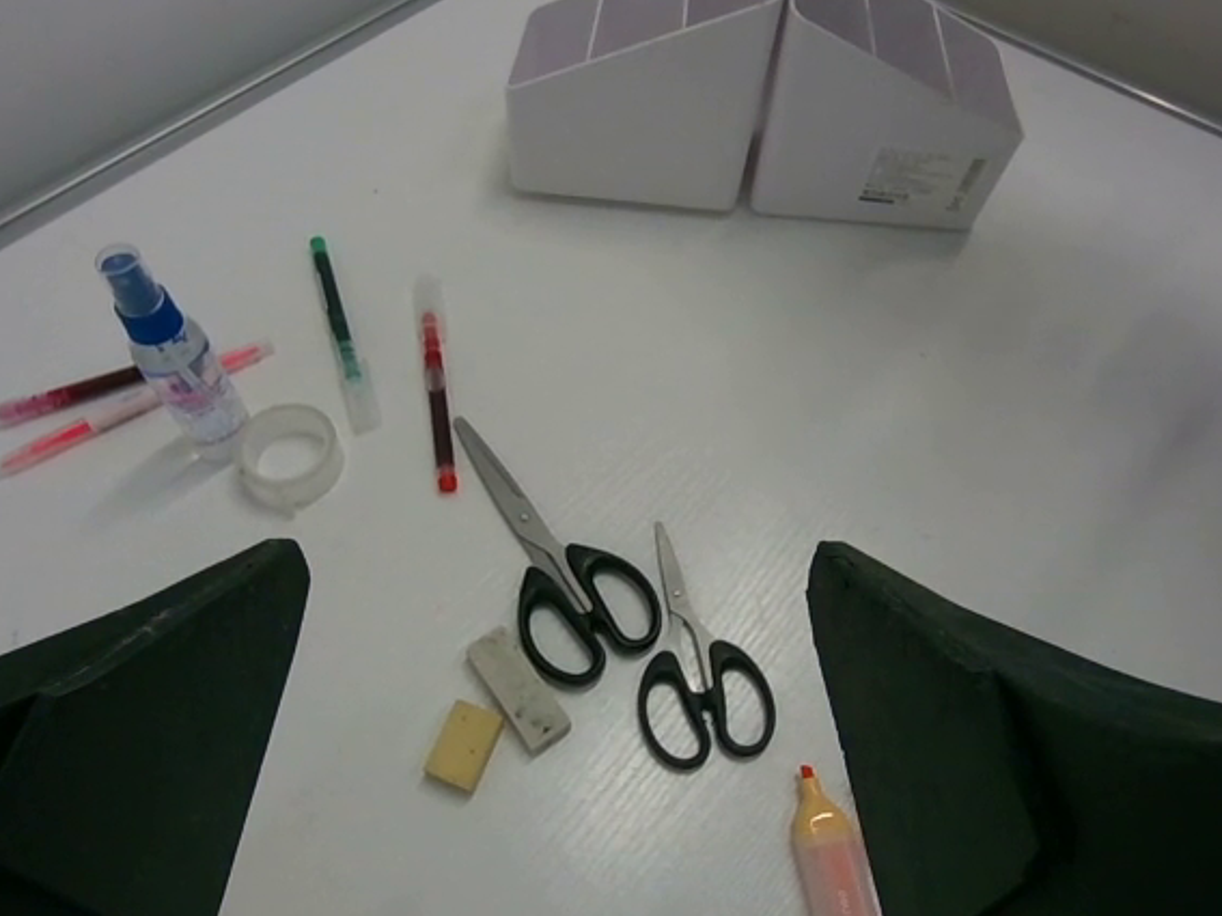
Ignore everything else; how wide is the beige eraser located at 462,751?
about 2.2 cm

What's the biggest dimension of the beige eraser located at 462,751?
about 3.3 cm

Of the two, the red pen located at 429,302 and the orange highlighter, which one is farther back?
the red pen

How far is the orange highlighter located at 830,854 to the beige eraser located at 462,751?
about 15.2 cm

